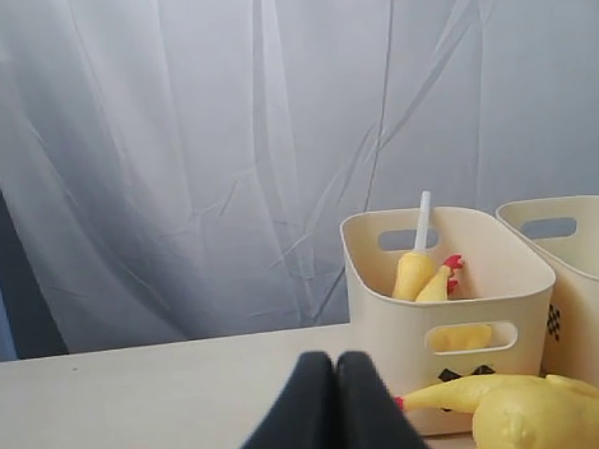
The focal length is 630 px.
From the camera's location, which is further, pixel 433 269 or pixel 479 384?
pixel 433 269

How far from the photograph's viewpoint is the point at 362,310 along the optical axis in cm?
58.0

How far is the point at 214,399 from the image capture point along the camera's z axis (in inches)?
25.65

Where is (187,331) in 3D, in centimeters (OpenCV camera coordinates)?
(-18.2, 17.4, 103.9)

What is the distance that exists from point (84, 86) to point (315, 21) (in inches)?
12.27

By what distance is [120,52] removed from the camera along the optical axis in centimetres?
81.1

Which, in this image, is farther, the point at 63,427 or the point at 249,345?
the point at 249,345

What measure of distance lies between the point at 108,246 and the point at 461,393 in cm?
63.1

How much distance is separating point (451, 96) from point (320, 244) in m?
0.275

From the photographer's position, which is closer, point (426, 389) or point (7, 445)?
point (426, 389)

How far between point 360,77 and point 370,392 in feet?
2.488

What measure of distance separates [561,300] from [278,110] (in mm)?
428

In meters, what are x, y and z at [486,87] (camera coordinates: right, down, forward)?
(0.254, -0.186, 0.846)

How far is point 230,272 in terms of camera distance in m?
0.932

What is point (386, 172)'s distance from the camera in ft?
2.860

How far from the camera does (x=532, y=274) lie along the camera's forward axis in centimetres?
59.4

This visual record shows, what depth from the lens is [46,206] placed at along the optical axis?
952mm

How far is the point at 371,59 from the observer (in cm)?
81.3

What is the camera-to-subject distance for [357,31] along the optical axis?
79.9cm

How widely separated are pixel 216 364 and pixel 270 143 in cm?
30.2

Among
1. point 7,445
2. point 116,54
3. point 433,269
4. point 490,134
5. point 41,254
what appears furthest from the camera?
point 41,254

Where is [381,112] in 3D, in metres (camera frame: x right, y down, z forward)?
(0.111, -0.150, 0.840)

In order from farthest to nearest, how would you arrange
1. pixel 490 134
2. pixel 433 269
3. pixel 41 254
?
1. pixel 41 254
2. pixel 490 134
3. pixel 433 269
